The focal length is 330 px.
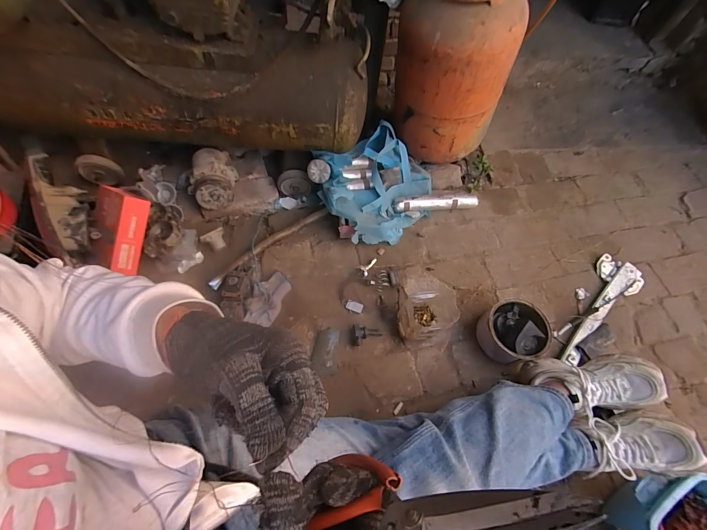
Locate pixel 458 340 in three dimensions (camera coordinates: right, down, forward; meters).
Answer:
(0.276, 0.199, 0.853)

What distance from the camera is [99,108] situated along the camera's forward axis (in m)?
0.78

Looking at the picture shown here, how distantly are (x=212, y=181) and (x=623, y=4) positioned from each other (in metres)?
1.65

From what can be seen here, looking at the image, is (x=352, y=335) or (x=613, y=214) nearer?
(x=352, y=335)

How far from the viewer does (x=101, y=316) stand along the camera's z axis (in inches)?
11.52

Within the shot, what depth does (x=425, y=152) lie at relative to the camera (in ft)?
3.38

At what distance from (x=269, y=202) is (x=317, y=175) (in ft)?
0.65

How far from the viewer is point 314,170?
919 millimetres

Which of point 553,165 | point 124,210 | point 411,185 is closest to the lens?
point 124,210

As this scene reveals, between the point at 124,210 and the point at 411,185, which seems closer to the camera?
the point at 124,210

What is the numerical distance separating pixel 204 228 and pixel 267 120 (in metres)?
0.39

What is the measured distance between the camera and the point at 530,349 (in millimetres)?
770

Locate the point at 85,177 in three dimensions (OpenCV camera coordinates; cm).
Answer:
(-79.1, -26.0, 96.0)

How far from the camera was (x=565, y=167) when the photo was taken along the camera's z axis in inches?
44.79

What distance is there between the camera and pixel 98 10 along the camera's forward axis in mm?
716

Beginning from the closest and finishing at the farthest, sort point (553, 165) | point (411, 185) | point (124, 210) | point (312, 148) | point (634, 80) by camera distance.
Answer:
1. point (124, 210)
2. point (312, 148)
3. point (411, 185)
4. point (553, 165)
5. point (634, 80)

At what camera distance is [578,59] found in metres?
1.26

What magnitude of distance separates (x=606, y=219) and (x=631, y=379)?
601mm

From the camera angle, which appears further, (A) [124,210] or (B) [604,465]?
(A) [124,210]

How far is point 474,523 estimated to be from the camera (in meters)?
0.15

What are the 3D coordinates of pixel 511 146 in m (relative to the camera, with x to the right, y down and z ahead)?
(0.568, -0.427, 1.172)

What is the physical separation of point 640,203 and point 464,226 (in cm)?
60.3

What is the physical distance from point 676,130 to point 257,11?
59.81 inches
